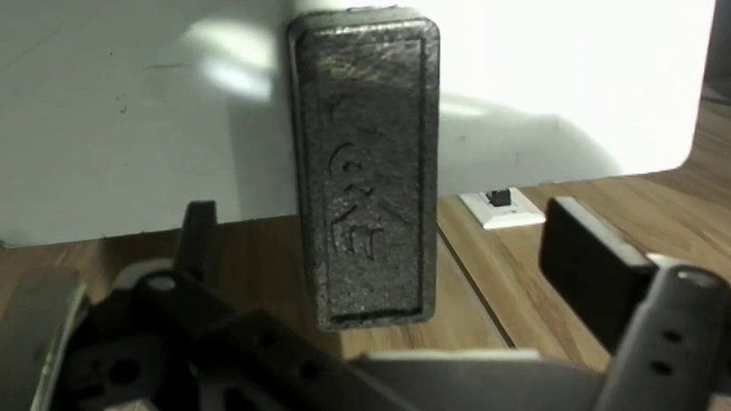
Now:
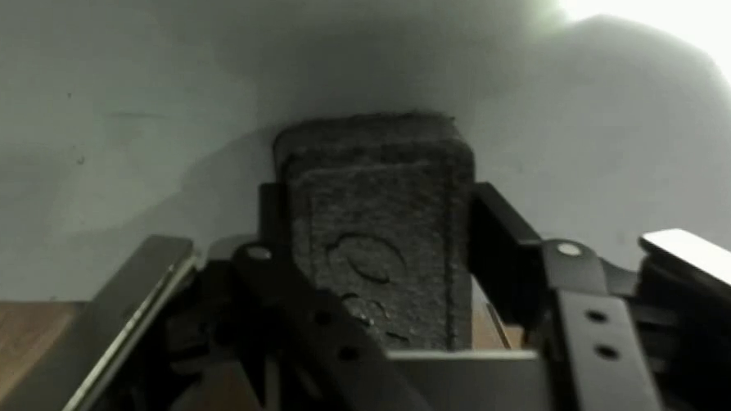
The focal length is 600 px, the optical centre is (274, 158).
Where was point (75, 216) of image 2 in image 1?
[121, 157]
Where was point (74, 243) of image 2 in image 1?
[121, 181]
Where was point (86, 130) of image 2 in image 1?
[127, 82]
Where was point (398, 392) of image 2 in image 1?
on the gripper
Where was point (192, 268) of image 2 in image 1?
on the gripper
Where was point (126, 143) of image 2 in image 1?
[162, 90]
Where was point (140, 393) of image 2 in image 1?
on the gripper
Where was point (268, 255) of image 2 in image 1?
on the gripper
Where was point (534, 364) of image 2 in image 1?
on the gripper
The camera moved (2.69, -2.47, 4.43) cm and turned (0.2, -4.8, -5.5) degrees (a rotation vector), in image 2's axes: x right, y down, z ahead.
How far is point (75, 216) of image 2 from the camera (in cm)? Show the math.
In image 1: (121, 157)
Lens distortion: small
Without the rotation = (121, 157) rotated by (-0.2, 4.8, 5.5) degrees = (174, 147)
Shift in x = 174 - 75 = 99 px
Pixels from centre = 174 - 274 = -100 px
Depth = (focal length × move right - pixels from centre × move ahead) / shift = (600 × 2.69 - (-100) × 4.43) / 99 = (1614 - (-443)) / 99 = 2057 / 99 = 20.8 cm
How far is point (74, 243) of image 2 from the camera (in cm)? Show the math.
In image 1: (121, 181)
Lens distortion: small
Without the rotation = (121, 181) rotated by (-0.2, 4.8, 5.5) degrees = (172, 171)
Shift in x = 172 - 74 = 98 px
Pixels from centre = 172 - 274 = -102 px
Depth = (focal length × move right - pixels from centre × move ahead) / shift = (600 × 2.69 - (-102) × 4.43) / 98 = (1614 - (-451.86)) / 98 = 2065.86 / 98 = 21.1 cm
